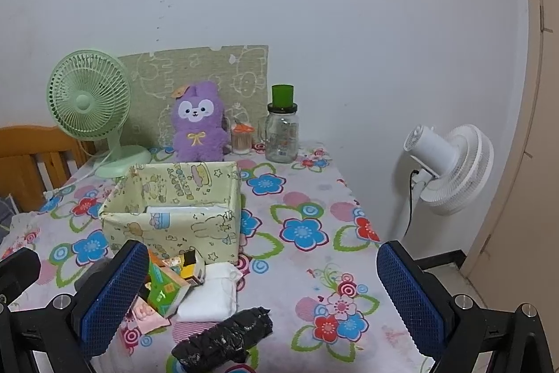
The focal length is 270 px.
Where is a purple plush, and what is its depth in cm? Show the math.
Position in the image: (199, 123)
Opposite edges: (172, 123), (223, 120)
Span in the image = √((223 − 172)² + (123 − 120)²) = 51 px
Real span ≈ 13.3 cm
Depth = focal length × real span / span in the image = 270 × 13.3 / 51 = 70.4 cm
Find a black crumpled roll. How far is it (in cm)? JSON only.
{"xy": [223, 340], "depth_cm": 24.5}
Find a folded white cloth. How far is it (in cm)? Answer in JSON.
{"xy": [210, 293], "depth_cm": 30.7}
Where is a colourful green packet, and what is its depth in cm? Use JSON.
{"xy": [163, 289], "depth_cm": 28.4}
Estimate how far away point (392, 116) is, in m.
0.79
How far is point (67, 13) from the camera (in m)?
0.58
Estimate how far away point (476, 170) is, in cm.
55.7
